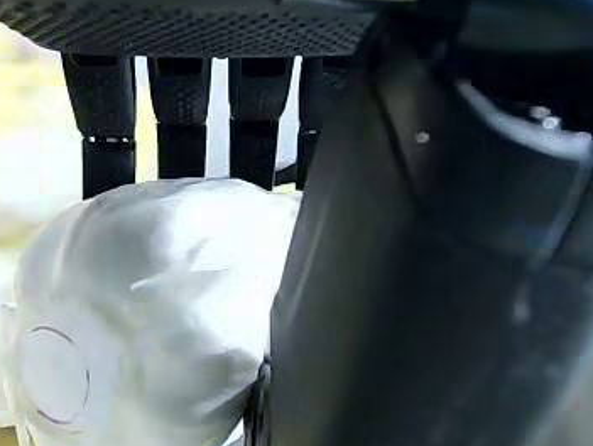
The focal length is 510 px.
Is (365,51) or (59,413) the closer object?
(365,51)

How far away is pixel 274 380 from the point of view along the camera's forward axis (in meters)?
0.09

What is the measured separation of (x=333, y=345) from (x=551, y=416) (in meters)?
0.03

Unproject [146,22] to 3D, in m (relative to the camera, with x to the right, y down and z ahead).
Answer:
(-0.022, -0.030, 0.072)

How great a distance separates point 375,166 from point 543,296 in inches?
0.90

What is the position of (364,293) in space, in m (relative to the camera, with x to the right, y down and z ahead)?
(0.008, 0.008, 0.065)

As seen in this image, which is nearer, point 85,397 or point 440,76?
point 440,76

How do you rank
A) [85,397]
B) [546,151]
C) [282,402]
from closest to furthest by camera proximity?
[546,151] → [282,402] → [85,397]

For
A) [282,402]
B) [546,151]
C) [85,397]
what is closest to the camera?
[546,151]

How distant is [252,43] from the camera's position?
81mm

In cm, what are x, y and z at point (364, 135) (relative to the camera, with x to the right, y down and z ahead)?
(0.7, -1.0, 5.9)

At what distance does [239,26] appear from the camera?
74mm

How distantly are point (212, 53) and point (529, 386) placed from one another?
6.7 centimetres

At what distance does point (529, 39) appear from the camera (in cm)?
5.4

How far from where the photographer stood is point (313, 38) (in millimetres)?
79

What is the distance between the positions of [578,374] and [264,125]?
0.337ft

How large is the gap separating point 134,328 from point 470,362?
70 millimetres

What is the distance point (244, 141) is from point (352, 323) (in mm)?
96

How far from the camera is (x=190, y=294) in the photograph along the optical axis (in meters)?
0.11

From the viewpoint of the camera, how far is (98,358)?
4.31 inches

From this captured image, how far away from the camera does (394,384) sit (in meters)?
0.07

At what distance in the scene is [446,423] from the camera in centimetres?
7.2

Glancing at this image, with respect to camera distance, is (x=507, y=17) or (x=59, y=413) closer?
(x=507, y=17)
